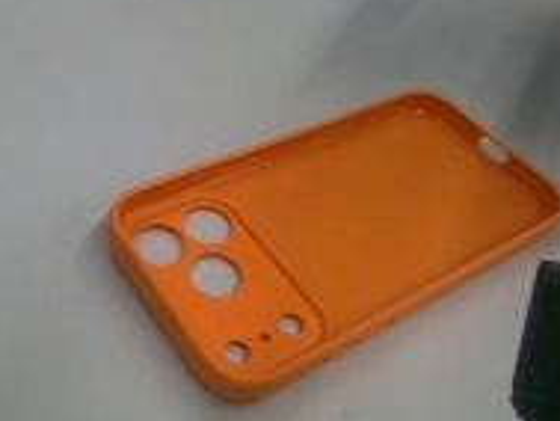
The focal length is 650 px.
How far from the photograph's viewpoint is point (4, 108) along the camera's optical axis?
23.0 cm

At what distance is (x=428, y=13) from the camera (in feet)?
1.112

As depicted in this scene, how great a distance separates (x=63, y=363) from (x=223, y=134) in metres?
0.112

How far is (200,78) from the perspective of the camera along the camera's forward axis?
0.267 m

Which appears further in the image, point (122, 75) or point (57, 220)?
point (122, 75)

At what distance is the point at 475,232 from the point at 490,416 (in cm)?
6.9

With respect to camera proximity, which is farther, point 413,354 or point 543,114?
point 543,114

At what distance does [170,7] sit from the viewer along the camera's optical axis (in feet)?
0.977

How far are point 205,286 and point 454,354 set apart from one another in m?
0.077

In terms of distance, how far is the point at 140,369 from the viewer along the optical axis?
0.174 metres

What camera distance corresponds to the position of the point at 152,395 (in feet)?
0.557

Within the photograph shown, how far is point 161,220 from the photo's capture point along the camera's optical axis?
208 millimetres

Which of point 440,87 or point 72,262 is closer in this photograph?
point 72,262

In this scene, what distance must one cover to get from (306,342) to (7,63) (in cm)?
16.3

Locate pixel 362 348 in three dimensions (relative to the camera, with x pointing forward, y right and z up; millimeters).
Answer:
(198, 23, -41)

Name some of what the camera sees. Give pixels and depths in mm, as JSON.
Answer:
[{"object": "case", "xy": [333, 232], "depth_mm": 224}]

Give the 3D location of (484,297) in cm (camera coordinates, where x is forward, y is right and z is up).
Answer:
(22.3, 6.4, -2.8)

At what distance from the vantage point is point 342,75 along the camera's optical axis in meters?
0.289
